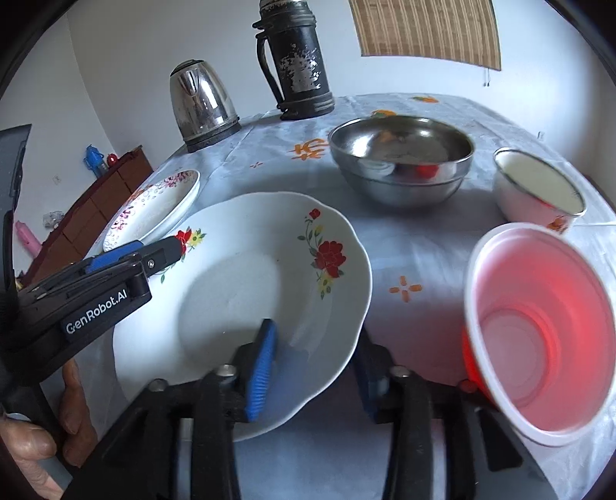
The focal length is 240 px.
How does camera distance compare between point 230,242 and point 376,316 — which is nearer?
point 376,316

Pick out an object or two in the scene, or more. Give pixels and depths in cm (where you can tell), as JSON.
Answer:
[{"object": "red plastic bowl", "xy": [539, 331]}, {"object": "steel bowl", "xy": [400, 158]}, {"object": "small white enamel bowl", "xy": [539, 189]}, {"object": "black thermos", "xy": [295, 58]}, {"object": "steel kettle", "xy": [202, 104], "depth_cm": 43.6}]

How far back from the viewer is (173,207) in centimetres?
30.4

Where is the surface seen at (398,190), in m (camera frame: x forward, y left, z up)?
(0.156, -0.064, 0.053)

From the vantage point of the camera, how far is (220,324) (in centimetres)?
14.8

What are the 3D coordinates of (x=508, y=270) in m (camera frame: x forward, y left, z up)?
(0.102, -0.116, -0.003)

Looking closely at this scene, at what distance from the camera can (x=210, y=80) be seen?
415mm

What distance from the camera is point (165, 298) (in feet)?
0.52

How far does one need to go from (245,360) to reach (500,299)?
0.15 meters

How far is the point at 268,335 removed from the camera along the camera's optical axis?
10.8 cm

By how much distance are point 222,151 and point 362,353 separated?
47.0cm

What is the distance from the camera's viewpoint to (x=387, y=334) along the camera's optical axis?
0.422 feet

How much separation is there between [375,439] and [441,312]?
0.278ft

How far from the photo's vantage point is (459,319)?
12.2 centimetres

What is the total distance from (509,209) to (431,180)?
8.8cm

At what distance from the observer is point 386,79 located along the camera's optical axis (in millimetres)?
1264

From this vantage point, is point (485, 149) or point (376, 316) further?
point (485, 149)

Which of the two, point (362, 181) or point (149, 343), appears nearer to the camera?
point (149, 343)
